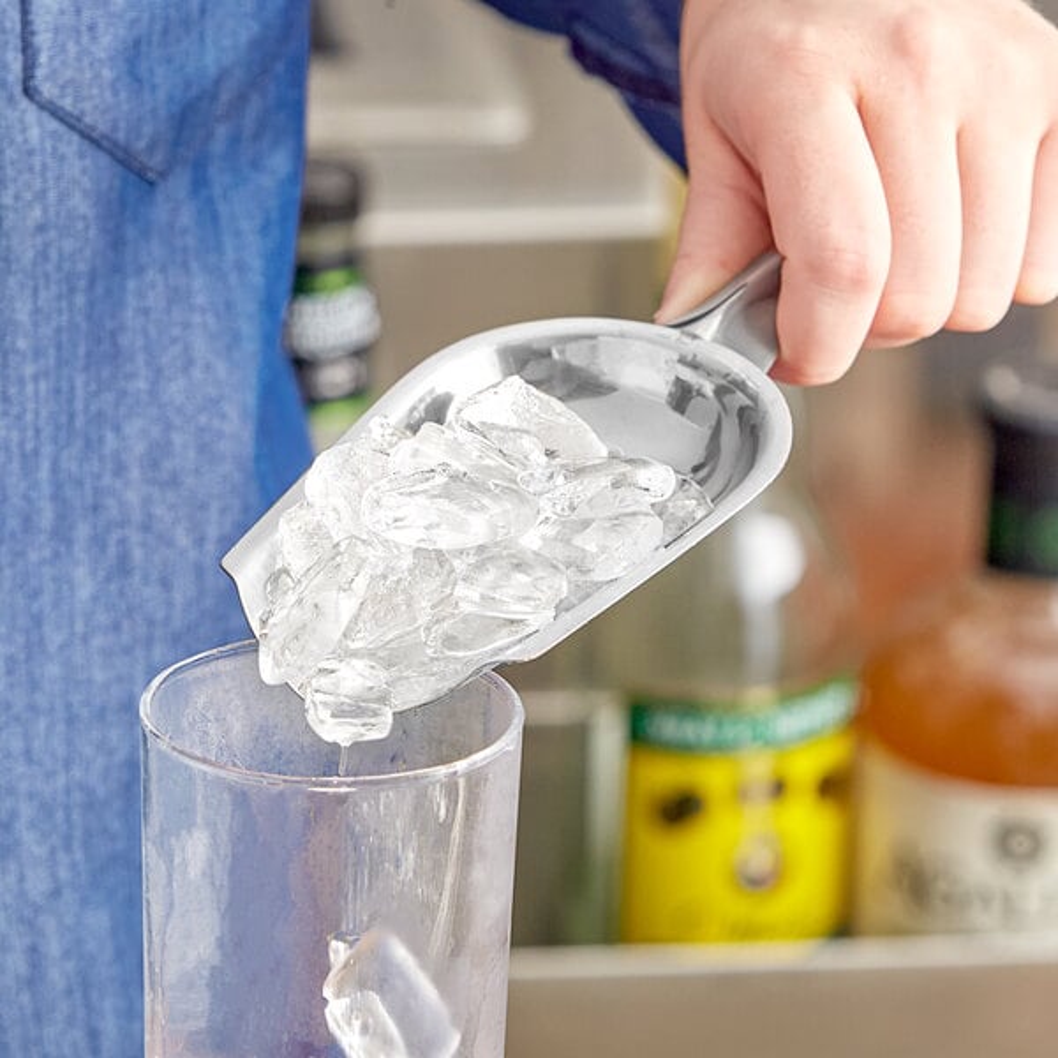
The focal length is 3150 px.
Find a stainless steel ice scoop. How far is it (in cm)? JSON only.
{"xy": [625, 408], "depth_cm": 75.6}
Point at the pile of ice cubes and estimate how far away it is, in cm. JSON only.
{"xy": [450, 549], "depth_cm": 64.1}
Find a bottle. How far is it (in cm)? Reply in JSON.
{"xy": [741, 730], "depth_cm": 110.6}
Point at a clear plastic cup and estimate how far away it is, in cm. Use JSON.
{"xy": [325, 870], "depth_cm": 58.7}
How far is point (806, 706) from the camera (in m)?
1.12
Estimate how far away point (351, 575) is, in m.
0.64
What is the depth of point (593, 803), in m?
1.21
